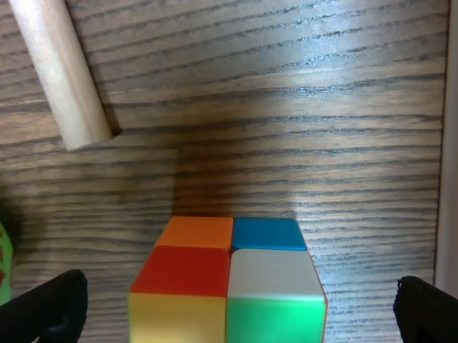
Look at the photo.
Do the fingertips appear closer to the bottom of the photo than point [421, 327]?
no
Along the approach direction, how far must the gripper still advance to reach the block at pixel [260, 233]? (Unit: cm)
1.9 centimeters
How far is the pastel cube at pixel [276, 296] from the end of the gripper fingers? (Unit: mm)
21 millimeters
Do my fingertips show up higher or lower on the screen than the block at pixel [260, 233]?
lower
